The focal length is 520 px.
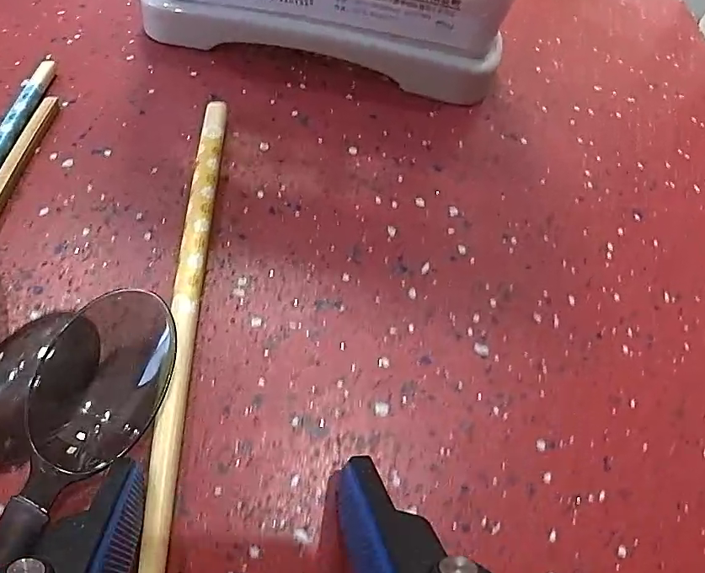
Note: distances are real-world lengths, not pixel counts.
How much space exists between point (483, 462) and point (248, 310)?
80mm

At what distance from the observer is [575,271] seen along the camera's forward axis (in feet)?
0.59

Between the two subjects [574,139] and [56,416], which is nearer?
[56,416]

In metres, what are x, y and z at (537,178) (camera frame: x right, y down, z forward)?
(0.076, -0.044, 0.198)

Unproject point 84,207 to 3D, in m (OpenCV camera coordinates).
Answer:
(-0.086, -0.028, 0.152)

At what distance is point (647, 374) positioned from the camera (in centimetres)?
16.5

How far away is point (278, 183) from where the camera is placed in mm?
170

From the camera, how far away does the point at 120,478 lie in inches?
3.83

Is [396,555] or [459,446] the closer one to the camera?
[396,555]

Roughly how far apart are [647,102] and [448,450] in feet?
0.81

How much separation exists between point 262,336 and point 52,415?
61mm

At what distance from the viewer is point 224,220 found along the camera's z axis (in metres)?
0.16

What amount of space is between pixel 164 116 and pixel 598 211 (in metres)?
0.17

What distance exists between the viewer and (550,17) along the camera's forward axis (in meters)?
0.28

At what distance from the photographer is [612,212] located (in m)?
0.20

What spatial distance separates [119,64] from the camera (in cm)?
19.0

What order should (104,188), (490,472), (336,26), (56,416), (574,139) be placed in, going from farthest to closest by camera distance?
(574,139), (336,26), (104,188), (490,472), (56,416)

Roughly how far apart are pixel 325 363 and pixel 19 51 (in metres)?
0.20

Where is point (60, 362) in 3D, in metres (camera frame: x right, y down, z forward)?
(-0.075, 0.019, 0.118)

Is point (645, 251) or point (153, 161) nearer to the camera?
point (153, 161)

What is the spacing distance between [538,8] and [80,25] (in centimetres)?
26.5

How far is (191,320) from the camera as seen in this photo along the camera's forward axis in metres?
0.14

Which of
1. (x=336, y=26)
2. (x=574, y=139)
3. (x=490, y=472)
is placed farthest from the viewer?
(x=574, y=139)
